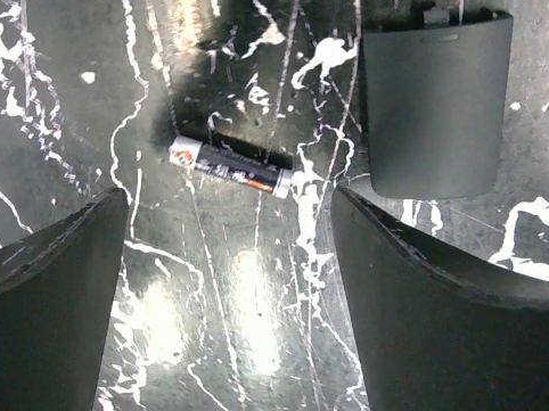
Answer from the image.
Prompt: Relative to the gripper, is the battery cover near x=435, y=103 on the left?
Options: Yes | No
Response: No

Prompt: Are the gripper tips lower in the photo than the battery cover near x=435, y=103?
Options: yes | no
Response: yes

